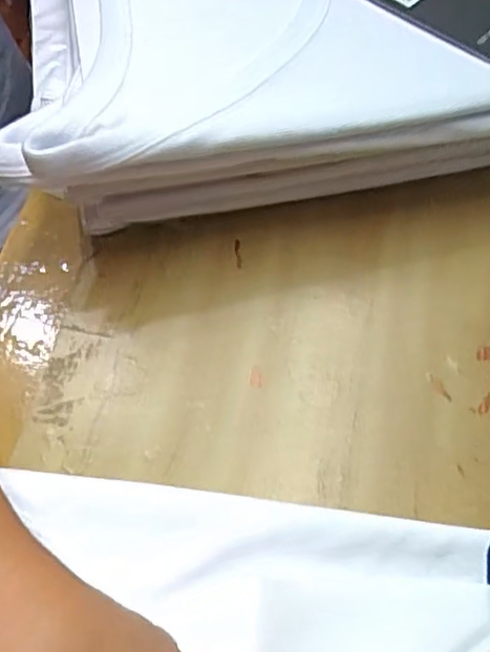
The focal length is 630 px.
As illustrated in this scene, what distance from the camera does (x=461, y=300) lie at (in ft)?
1.076

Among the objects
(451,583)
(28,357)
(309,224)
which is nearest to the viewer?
(451,583)

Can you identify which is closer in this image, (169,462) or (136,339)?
(169,462)

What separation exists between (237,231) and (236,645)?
0.685 ft

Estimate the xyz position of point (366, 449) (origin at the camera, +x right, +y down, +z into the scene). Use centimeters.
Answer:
(5.7, 5.7, 29.1)

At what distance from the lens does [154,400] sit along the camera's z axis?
308mm

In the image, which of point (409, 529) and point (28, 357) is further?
point (28, 357)

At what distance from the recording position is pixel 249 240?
35.2 centimetres

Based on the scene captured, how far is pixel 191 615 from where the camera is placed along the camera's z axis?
0.245 metres

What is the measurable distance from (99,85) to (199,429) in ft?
0.546

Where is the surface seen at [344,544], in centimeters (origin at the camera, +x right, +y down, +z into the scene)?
(4.1, 8.9, 25.6)

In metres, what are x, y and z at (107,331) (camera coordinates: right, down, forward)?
(-0.070, 0.003, 0.326)

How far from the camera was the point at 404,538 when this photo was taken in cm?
25.6

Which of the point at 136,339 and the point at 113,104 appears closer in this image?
the point at 113,104

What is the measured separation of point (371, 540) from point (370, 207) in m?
0.189

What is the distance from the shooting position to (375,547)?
25.5 cm

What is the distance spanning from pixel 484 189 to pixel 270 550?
0.243 metres

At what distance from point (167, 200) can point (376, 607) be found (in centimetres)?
22.0

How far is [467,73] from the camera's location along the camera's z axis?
30.7 cm

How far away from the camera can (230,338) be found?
0.321 meters

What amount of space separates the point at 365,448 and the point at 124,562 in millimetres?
117

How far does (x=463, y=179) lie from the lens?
0.368 meters

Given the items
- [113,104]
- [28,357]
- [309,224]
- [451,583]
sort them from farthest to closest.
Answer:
[309,224], [28,357], [113,104], [451,583]
